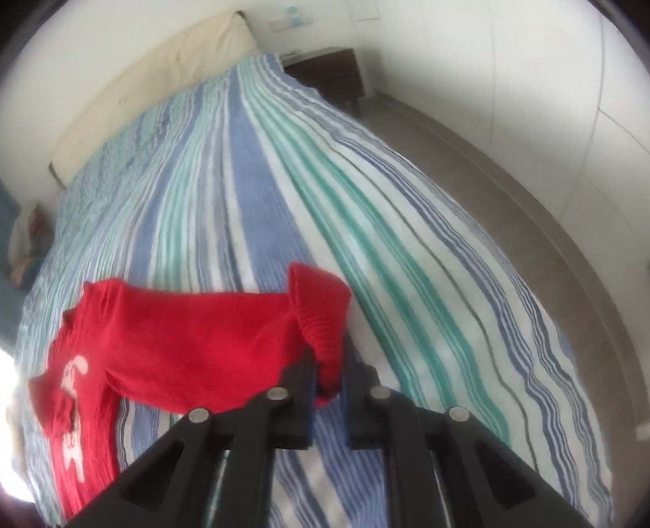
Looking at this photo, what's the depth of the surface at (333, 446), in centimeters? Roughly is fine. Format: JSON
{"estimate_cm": 13}
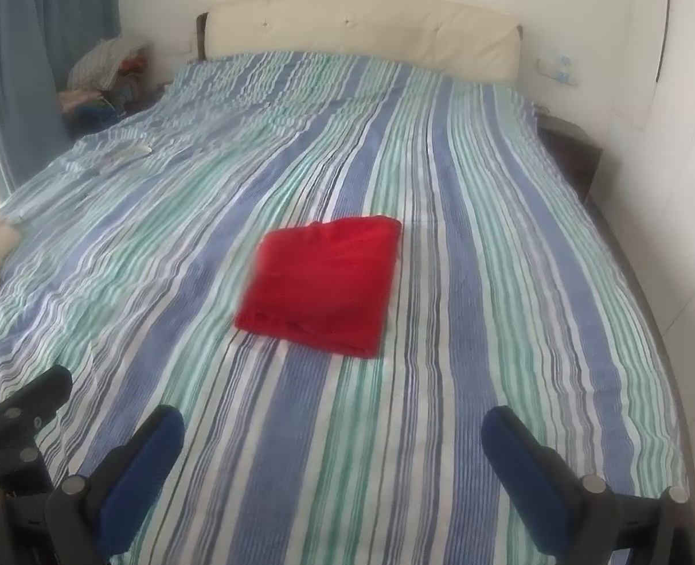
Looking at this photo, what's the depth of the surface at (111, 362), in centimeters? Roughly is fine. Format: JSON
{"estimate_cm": 38}
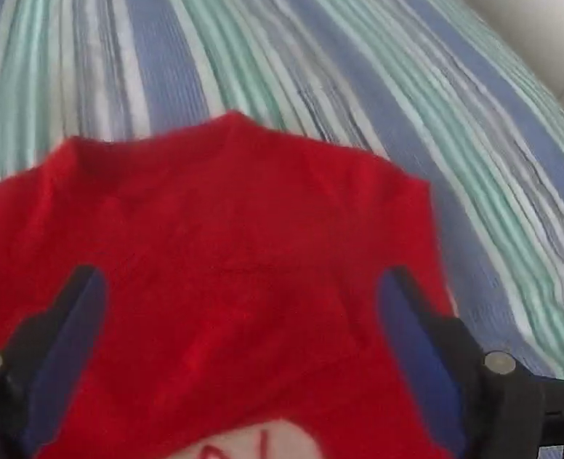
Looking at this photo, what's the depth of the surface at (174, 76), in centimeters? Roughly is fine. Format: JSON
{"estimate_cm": 38}
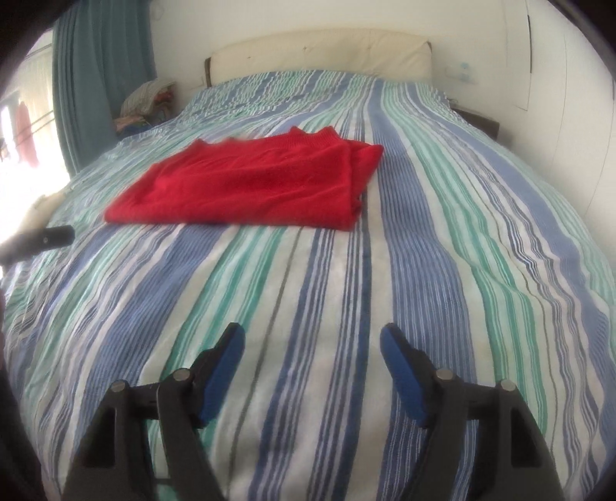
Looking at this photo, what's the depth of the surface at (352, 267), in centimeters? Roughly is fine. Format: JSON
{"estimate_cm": 17}
